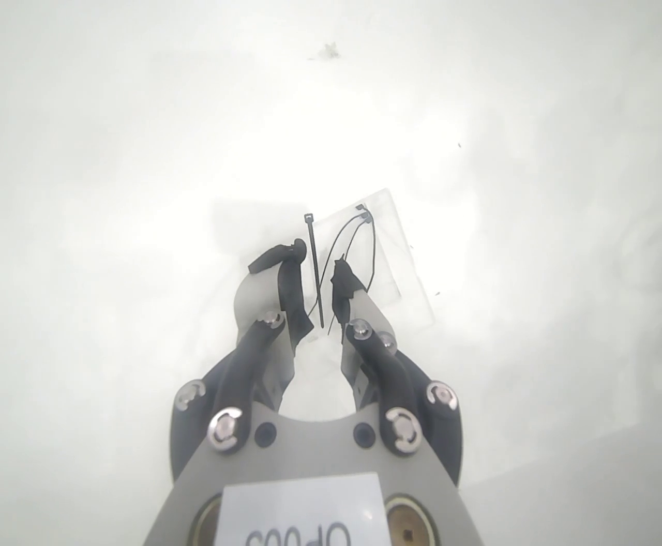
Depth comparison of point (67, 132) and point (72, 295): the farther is point (72, 295).
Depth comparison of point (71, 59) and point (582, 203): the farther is point (582, 203).
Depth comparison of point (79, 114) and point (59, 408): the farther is point (59, 408).
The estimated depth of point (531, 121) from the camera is 0.17 m.
